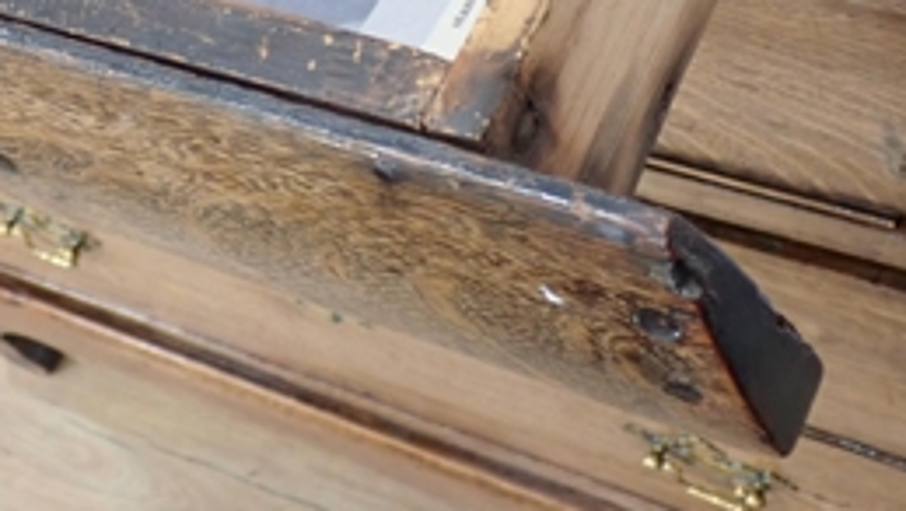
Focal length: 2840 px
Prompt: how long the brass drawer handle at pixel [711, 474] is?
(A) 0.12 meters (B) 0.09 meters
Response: (B) 0.09 meters

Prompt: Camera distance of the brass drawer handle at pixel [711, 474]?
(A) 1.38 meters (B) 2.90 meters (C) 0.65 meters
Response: (A) 1.38 meters

